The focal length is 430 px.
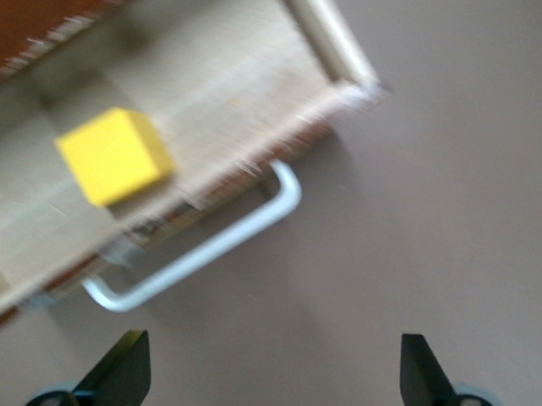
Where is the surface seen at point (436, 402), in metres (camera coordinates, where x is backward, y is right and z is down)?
(-0.112, 0.044, 0.053)

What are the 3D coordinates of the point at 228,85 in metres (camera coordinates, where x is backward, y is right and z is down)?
(-0.323, -0.031, -0.088)

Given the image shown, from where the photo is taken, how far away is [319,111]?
10.68 inches

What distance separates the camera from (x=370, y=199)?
447 mm

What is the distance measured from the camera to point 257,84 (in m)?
0.322

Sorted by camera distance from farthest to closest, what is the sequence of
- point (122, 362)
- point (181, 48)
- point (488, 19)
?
point (488, 19) → point (181, 48) → point (122, 362)

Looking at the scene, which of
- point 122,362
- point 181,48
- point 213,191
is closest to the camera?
point 122,362

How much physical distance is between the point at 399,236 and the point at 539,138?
0.600 ft

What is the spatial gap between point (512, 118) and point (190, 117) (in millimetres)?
334

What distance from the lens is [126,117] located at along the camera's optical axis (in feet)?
0.928

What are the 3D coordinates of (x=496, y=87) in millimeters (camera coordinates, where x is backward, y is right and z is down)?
(-429, 237, -122)

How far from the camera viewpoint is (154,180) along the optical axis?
0.942 ft

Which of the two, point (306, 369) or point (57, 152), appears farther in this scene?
point (306, 369)

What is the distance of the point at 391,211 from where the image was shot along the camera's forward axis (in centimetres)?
44.7

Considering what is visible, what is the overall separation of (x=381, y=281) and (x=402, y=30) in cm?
26.5

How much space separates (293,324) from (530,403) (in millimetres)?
277

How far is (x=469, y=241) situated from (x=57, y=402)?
424mm

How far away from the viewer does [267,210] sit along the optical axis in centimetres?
30.5

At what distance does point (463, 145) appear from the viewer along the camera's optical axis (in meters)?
0.436

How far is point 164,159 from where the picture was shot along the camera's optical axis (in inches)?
12.29

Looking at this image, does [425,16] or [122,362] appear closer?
[122,362]

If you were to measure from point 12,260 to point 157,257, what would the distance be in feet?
0.477

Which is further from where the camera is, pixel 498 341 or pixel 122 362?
pixel 498 341
